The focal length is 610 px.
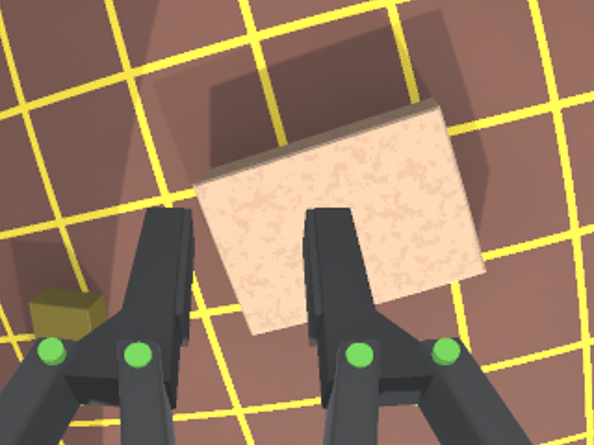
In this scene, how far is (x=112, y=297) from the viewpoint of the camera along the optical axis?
228mm

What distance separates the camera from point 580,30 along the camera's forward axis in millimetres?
177

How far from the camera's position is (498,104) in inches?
7.41

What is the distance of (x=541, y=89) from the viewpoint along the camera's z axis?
18.5 cm

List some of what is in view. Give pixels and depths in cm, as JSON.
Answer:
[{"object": "box", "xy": [362, 175], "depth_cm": 17.9}]

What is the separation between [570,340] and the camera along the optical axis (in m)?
0.212

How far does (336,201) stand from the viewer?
7.17 inches
